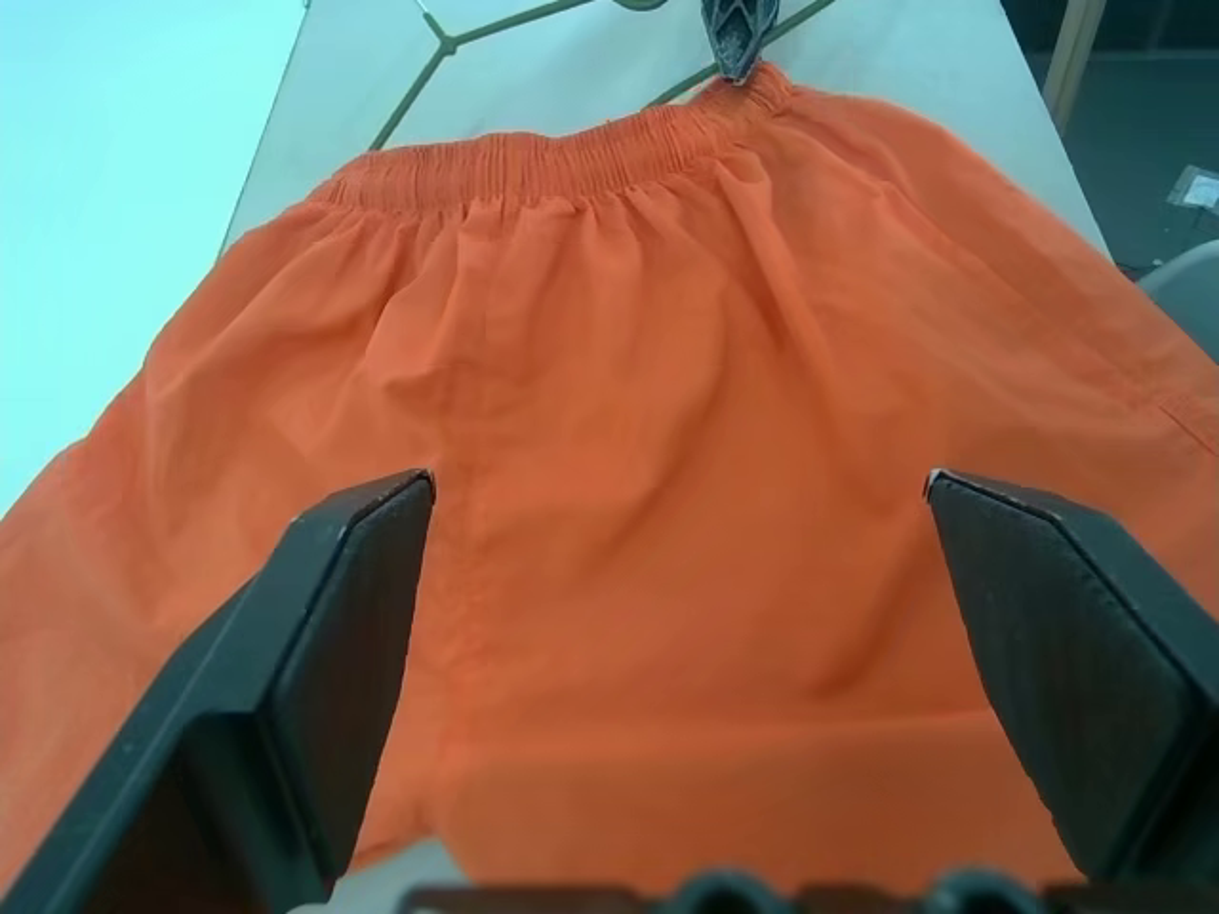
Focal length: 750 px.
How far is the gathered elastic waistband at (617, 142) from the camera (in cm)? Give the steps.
Real span ≈ 18.0 cm
Edge pixels: (347, 204), (786, 104)
Span in the image = sqrt((786 - 347)^2 + (204 - 104)^2) = 450 px
Distance from the camera = focal length * real span / span in the image = 750 * 18.0 / 450 = 30.0 cm
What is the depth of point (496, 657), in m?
0.21
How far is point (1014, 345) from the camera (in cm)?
22.6
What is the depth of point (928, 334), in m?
0.23
